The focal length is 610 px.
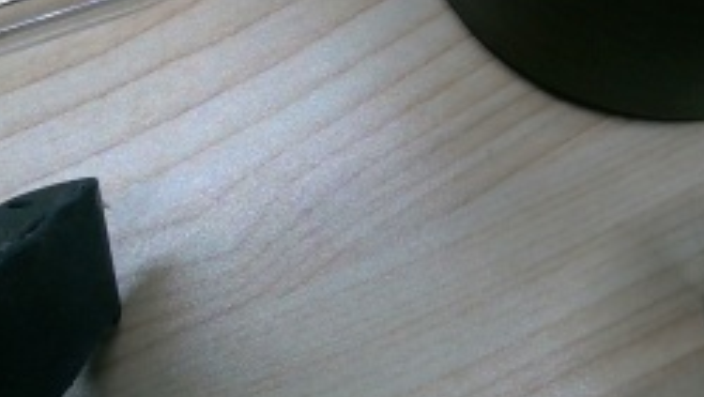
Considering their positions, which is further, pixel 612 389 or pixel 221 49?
pixel 221 49

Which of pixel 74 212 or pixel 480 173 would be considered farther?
pixel 480 173

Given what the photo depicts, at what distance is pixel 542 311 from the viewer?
0.096 m

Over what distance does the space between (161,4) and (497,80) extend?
0.216 ft

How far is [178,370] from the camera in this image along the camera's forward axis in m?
0.093

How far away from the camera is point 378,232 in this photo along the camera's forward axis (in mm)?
101

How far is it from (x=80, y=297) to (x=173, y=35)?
0.060m

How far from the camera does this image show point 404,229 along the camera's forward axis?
102 millimetres

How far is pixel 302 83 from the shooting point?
0.372ft

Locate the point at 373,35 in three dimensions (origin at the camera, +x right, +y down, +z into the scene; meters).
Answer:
(0.004, -0.031, 0.118)

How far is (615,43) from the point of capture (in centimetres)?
9.3

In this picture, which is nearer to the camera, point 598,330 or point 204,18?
point 598,330

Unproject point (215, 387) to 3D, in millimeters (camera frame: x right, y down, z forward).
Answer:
(-20, 28, 92)

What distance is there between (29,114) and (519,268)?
0.294 ft

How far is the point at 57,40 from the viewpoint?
117 mm

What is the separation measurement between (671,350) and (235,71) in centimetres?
8.8

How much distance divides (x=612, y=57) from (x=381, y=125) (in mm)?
39

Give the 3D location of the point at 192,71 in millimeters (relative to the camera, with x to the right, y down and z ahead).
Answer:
(-29, -23, 114)

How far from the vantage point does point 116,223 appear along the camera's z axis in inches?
4.04

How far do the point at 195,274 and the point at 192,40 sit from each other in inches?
1.81

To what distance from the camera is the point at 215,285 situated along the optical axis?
0.098 meters
